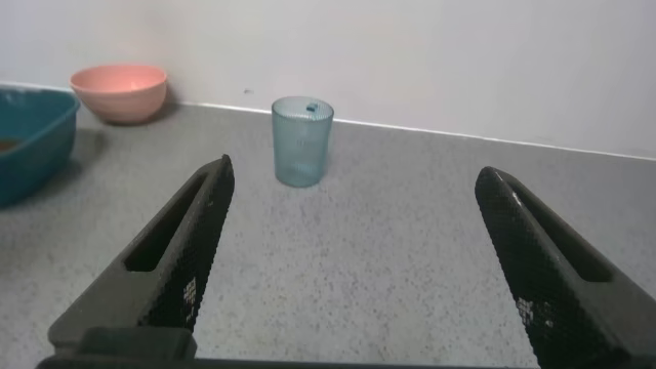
(1) Along the viewing direction, how far away is the point at (500, 222)? A rough figure will do. Reply in plain English.
Solution: 11cm from the camera.
(2) Estimate the distance that separates the point at (222, 96) and the point at (434, 247). A rough figure will do. Reply in plain English.
Solution: Straight line: 50cm.
(3) Distance of the point at (442, 270) from the lens? A rough figure will do. Reply in plain English.
Solution: Depth: 39cm.
(4) Find the real distance, not the image one, between the point at (500, 222) and the point at (309, 158). A rough figure will do. Reply in plain English.
Solution: roughly 36cm
(5) how far between the point at (129, 71) and the point at (568, 157)
A rough figure will do. Reply in plain English.
Solution: roughly 88cm
(6) Does the camera see the point at (568, 157) from a shorter distance than the point at (309, 158)? Answer yes or no.
Solution: No.
(7) Identify whichever of the point at (434, 247) and the point at (222, 96) lies farther from the camera. Reply in plain English.
Solution: The farther one is the point at (222, 96).
